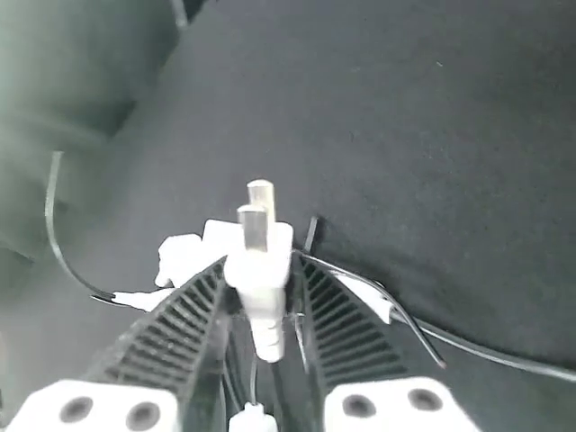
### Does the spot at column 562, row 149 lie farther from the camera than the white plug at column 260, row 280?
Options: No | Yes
Yes

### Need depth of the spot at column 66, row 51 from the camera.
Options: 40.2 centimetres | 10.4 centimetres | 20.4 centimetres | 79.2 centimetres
40.2 centimetres

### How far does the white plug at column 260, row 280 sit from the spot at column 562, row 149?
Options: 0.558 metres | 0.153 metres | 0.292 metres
0.153 metres

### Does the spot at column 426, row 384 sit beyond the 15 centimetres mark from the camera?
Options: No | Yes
No

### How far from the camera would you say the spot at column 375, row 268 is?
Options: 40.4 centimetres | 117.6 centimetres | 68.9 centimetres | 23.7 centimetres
23.7 centimetres

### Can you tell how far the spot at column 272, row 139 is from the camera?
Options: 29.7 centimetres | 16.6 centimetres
29.7 centimetres

